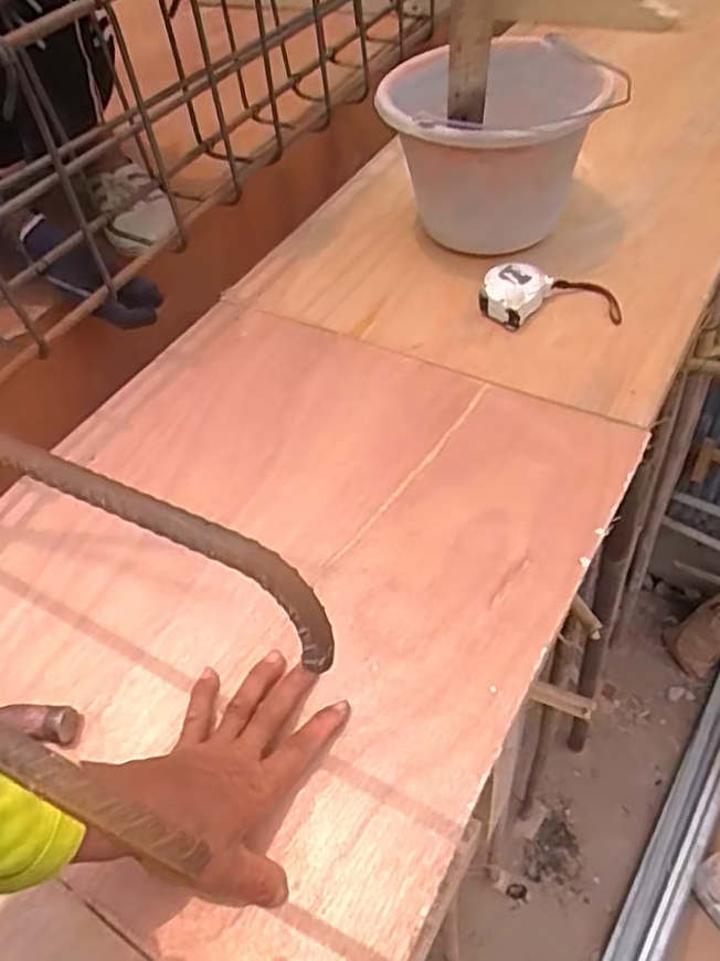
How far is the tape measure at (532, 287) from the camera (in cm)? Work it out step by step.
Endpoints: (478, 298), (616, 298)
Real size ≈ 15.0 cm
Size in the image = 616 - 478 = 138 px
Focal length ≈ 690 px
Distance = focal length · real size / size in the image = 690 · 15.0 / 138 = 75.0 cm
